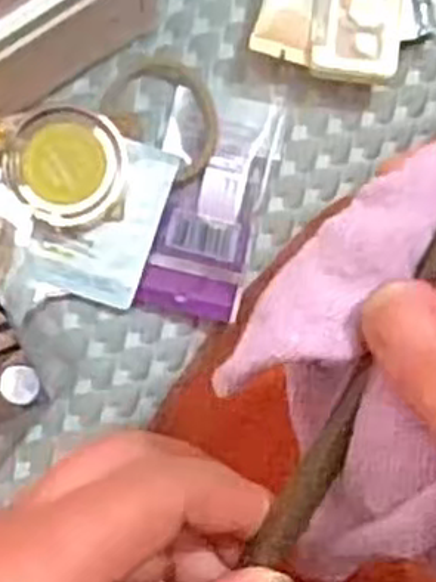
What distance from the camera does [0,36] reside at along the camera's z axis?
0.377 metres

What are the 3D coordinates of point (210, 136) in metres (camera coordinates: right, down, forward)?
(-0.003, -0.065, 0.425)

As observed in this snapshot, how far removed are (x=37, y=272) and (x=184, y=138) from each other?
0.085 meters

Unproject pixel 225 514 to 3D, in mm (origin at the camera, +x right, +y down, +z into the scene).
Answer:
(2, 56, 239)

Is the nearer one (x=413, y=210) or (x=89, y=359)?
(x=413, y=210)

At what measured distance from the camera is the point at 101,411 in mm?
420

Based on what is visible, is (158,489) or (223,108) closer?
(158,489)

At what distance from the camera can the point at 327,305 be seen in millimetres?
204

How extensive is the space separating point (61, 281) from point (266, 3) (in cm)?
14.4

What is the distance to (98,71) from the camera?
1.454 ft

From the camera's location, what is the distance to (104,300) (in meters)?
0.418

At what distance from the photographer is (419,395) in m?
0.198

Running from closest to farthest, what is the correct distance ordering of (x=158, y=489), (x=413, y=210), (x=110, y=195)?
(x=413, y=210)
(x=158, y=489)
(x=110, y=195)

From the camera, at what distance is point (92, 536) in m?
0.220

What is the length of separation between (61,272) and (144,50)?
0.106 meters

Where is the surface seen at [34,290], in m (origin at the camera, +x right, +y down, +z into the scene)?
(-0.078, 0.000, 0.419)

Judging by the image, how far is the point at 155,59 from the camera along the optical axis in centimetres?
44.2

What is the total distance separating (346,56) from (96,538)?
26.4 centimetres

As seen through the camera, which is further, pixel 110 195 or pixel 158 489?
pixel 110 195

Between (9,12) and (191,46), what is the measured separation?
9.8cm

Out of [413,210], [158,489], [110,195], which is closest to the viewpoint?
[413,210]

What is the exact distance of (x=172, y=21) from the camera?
0.450 metres

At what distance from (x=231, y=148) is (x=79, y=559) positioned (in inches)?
9.47
